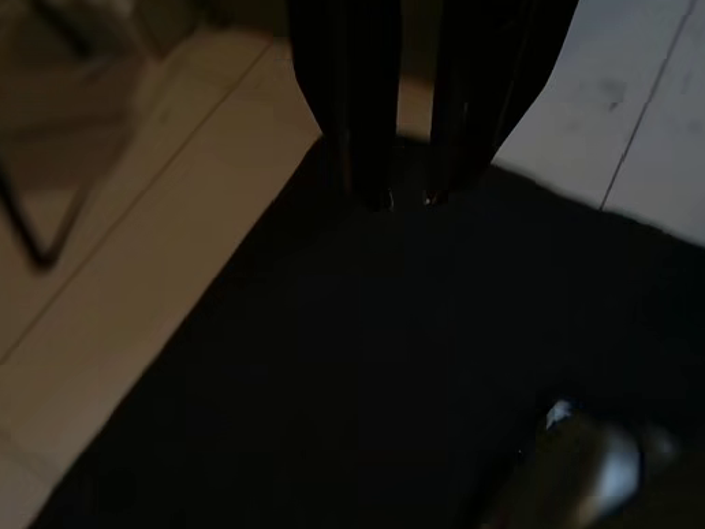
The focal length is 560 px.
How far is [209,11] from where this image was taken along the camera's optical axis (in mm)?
847

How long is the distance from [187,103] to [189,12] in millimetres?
158

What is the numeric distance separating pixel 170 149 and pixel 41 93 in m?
0.26

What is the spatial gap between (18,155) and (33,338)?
12.35 inches

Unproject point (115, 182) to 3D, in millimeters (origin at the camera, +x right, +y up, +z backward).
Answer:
(-335, 116, -784)

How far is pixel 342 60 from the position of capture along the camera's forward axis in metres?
0.07

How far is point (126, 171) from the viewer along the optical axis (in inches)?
31.05

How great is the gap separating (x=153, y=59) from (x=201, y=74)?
0.300ft

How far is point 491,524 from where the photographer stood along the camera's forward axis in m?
0.36

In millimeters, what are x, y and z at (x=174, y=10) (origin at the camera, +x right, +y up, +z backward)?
(-274, 390, -840)

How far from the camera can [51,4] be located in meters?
0.87

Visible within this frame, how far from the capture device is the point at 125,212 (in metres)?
0.76

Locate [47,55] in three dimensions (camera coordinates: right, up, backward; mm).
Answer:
(-498, 341, -897)

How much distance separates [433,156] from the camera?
92 mm

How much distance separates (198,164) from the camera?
30.39 inches

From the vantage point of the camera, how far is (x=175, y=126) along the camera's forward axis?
80.5 centimetres

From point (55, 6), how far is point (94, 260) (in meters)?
0.45
